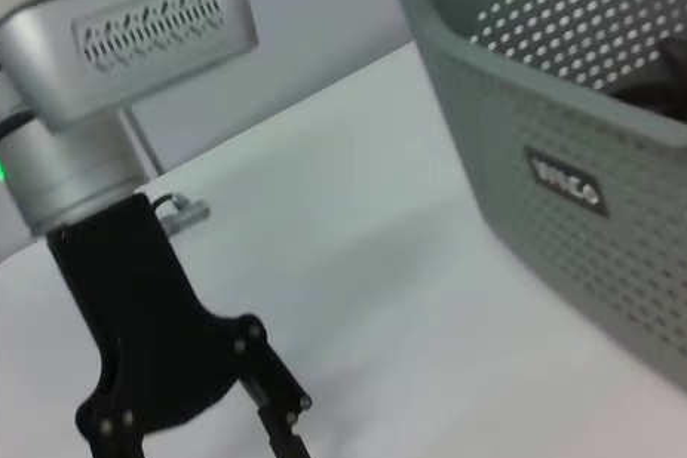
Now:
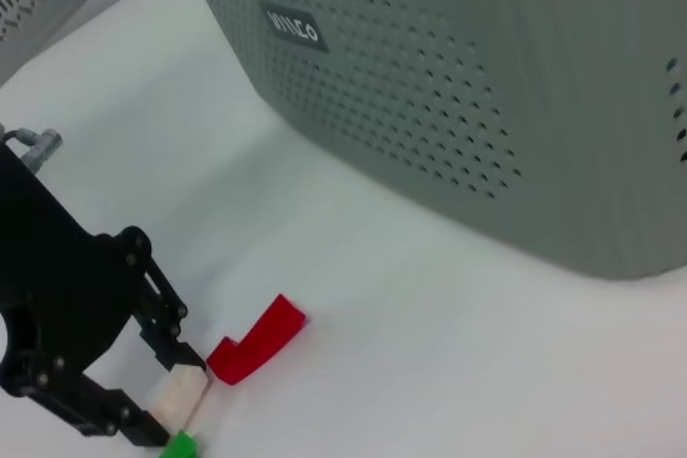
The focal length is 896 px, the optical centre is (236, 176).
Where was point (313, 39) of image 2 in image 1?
[591, 201]
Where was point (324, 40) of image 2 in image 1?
[605, 206]
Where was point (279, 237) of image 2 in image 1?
[510, 397]
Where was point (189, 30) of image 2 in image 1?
[404, 132]
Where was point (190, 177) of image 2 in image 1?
[404, 302]
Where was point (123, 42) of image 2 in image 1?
[331, 134]
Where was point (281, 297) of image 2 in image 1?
out of view
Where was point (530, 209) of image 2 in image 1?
out of view
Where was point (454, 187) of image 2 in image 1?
out of view
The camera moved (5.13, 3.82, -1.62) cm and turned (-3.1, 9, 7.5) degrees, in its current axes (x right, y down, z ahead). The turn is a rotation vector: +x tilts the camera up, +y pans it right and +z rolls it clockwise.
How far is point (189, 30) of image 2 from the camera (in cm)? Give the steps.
Same point in image 1: (404, 132)
Lens distortion: small
Without the rotation = (404, 132) rotated by (3.1, -9, -7.5) degrees = (252, 72)
Disparity in x = 252 - 189 = 63 px
Pixels from centre = 252 - 236 = 16 px
Depth = (focal length · move right - pixels from centre · move ahead) / disparity = (896 · 5.13 - 16 · (-1.62)) / 63 = (4596.48 - (-25.92)) / 63 = 4622.4 / 63 = 73.4 cm
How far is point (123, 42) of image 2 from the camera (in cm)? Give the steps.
Same point in image 1: (331, 134)
Lens distortion: small
Without the rotation = (331, 134) rotated by (3.1, -9, -7.5) degrees = (181, 83)
Disparity in x = 181 - 123 = 58 px
Pixels from centre = 181 - 236 = -55 px
Depth = (focal length · move right - pixels from centre · move ahead) / disparity = (896 · 5.13 - (-55) · (-1.62)) / 58 = (4596.48 - 89.1) / 58 = 4507.38 / 58 = 77.7 cm
